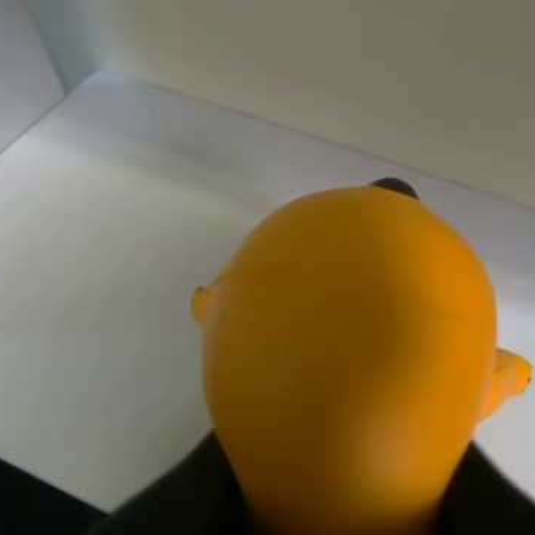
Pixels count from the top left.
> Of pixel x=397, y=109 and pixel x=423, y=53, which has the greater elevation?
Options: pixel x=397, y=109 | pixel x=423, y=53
pixel x=423, y=53
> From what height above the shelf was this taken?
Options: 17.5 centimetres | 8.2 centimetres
17.5 centimetres
